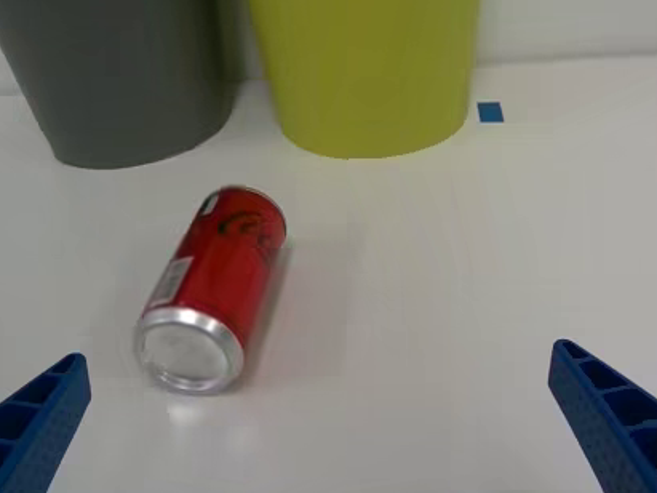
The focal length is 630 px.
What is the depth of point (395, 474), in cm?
25.3
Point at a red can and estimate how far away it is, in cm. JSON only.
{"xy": [215, 308], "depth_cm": 27.8}
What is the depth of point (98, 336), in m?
0.34
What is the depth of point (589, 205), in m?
0.40
